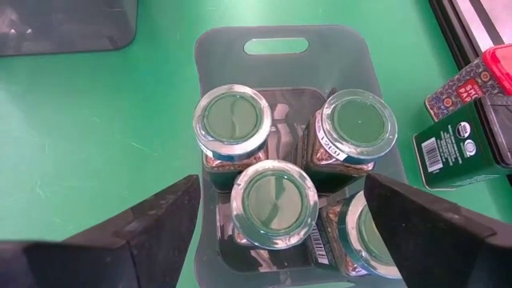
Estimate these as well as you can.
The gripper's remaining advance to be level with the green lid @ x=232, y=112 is 49 millimeters.
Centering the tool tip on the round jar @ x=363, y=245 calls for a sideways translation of 43 millimeters right.
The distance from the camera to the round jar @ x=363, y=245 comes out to 125 millimeters.
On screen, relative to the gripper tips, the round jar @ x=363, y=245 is lower.
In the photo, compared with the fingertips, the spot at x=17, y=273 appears lower.
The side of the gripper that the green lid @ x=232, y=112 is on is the left.
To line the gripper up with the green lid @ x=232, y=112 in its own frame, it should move 23 millimeters left and 21 millimeters up.
